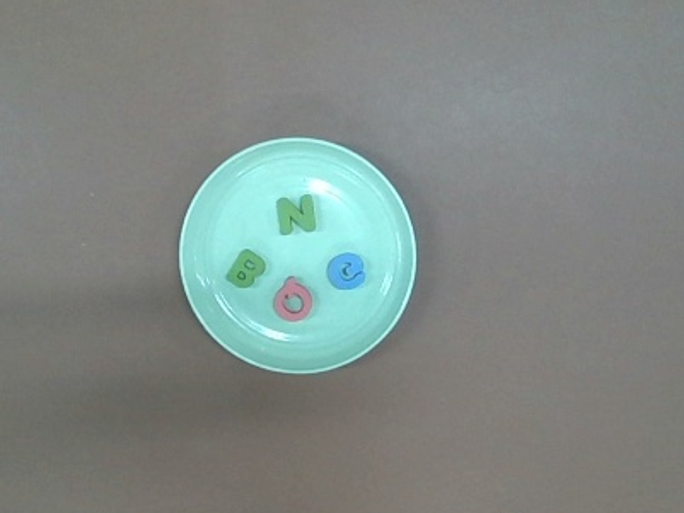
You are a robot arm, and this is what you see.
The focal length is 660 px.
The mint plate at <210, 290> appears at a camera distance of fifty-seven centimetres.
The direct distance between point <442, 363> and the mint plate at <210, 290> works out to twenty-one centimetres.
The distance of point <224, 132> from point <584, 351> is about thirty-seven centimetres.
